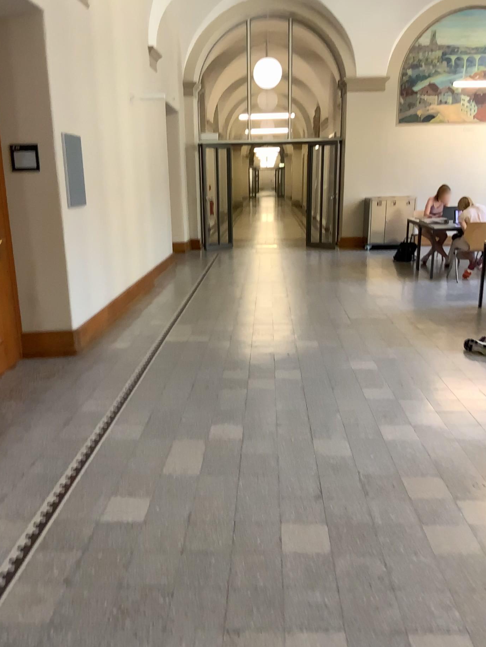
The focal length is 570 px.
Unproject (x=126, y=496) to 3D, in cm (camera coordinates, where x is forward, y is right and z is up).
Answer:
(268, -55, -82)

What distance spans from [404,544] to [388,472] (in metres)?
0.58

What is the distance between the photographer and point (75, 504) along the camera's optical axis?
2613 millimetres

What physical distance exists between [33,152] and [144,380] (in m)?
2.01

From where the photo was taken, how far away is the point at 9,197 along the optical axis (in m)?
4.48

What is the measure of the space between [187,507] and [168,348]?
245cm

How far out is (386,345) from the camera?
4.86m

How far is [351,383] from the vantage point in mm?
4094

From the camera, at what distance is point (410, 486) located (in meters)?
2.73

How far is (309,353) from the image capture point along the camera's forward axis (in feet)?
15.5

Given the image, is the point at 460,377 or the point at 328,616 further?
the point at 460,377

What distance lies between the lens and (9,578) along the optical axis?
6.99 ft

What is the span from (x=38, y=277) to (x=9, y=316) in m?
0.41

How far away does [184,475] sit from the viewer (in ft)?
9.40

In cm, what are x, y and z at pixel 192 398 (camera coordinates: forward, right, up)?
(387, -34, -52)

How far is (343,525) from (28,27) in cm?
407

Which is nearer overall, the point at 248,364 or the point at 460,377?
the point at 460,377

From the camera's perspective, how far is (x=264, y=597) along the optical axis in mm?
2030

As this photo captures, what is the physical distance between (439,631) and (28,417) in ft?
8.82

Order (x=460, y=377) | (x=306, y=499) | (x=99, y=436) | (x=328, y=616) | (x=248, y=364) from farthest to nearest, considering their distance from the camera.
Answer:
(x=248, y=364), (x=460, y=377), (x=99, y=436), (x=306, y=499), (x=328, y=616)

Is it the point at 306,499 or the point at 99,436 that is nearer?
the point at 306,499

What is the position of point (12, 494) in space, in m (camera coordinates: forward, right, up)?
(2.72, -1.11, -0.82)

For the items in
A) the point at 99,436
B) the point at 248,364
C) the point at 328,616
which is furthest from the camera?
the point at 248,364
